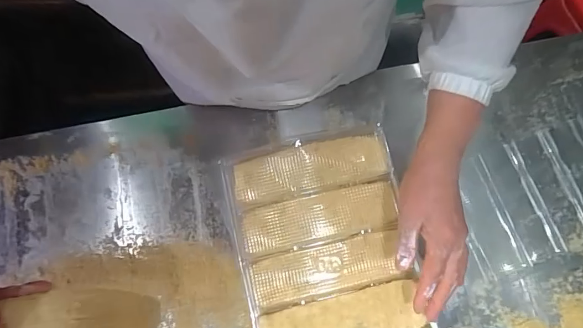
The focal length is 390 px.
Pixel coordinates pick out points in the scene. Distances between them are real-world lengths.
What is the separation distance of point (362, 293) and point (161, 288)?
30.8cm

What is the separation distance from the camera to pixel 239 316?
0.587 m

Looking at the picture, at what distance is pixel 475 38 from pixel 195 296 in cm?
50.0

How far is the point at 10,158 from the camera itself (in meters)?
0.647

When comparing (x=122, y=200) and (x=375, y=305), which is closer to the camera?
(x=375, y=305)

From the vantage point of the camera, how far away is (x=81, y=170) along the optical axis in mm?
650

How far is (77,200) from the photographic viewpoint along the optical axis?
0.644 metres

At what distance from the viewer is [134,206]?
627 millimetres

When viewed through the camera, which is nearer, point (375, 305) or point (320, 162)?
point (375, 305)

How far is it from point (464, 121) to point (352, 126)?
0.280 meters

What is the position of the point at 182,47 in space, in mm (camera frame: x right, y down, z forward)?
(-89, -95, 329)

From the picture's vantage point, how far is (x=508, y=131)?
637mm

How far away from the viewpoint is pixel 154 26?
302 mm

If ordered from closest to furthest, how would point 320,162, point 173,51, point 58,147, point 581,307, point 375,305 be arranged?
point 173,51 → point 375,305 → point 320,162 → point 581,307 → point 58,147

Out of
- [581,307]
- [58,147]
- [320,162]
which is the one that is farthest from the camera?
[58,147]

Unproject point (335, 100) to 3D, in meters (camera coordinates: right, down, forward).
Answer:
(0.074, -0.106, 0.651)

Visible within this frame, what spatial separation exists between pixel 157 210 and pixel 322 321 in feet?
1.059

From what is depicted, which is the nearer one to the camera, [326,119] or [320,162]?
[320,162]

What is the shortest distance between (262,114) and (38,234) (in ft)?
1.291

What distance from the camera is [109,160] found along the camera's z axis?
0.645 metres

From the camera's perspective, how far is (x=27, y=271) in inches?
24.28

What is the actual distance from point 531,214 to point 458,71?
357mm

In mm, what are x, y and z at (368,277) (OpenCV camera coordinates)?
(90, 132, 452)
